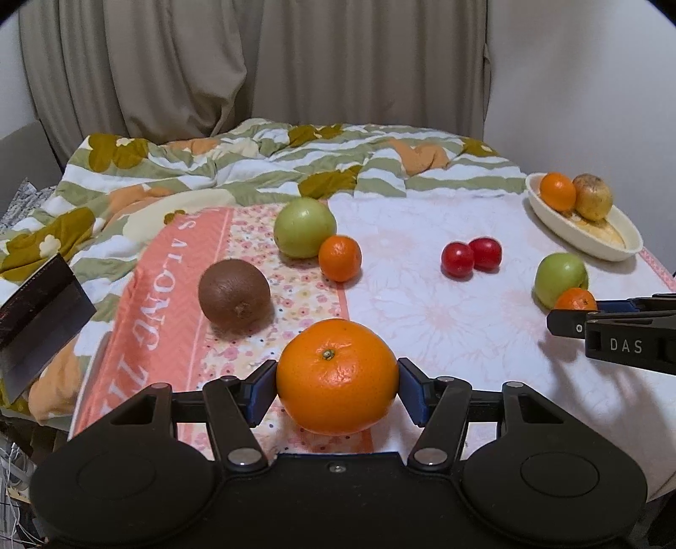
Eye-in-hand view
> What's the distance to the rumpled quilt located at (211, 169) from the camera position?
82.3cm
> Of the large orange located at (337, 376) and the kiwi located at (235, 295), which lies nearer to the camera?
The large orange
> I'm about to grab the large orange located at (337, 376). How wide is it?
5.3cm
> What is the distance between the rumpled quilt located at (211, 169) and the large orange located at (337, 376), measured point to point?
88.8cm
